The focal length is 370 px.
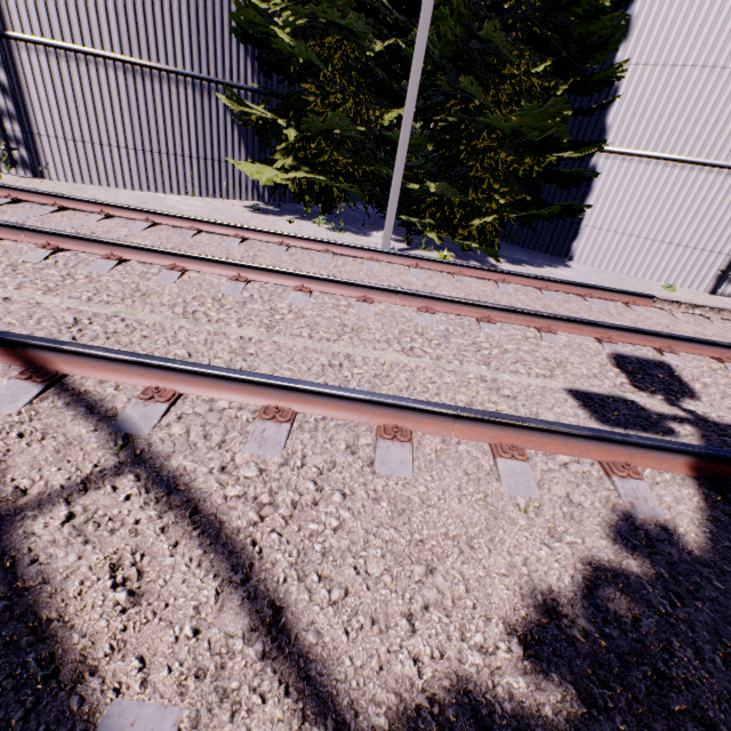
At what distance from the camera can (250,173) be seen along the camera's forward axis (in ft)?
29.6

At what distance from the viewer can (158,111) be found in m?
9.14

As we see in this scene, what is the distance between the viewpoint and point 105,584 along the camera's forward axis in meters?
1.45

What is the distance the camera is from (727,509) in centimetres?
234

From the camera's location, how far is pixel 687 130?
8.53m

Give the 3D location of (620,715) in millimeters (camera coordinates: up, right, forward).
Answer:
(-1275, 930, 1331)

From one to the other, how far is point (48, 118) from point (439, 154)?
9728 mm

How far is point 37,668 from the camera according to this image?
1199 millimetres

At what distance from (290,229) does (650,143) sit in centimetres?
899

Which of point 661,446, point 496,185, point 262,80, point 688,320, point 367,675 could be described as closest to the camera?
point 367,675

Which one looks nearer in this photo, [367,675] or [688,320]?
[367,675]

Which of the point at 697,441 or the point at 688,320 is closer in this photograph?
the point at 697,441

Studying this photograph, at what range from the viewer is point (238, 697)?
3.98ft

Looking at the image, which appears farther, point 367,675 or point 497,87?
point 497,87

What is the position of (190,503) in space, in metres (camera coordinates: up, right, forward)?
(-0.68, -0.87, 1.81)

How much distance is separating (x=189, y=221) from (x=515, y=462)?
6.46 meters

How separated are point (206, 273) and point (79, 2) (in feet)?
27.7

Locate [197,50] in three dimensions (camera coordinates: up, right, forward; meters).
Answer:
(7.65, -4.09, 8.88)

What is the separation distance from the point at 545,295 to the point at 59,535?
6670 mm

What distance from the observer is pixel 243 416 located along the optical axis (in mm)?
2404

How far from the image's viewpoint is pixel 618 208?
9672 mm

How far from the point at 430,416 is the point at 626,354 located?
342 cm

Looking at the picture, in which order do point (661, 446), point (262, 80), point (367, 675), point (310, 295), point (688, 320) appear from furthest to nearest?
point (262, 80)
point (688, 320)
point (310, 295)
point (661, 446)
point (367, 675)
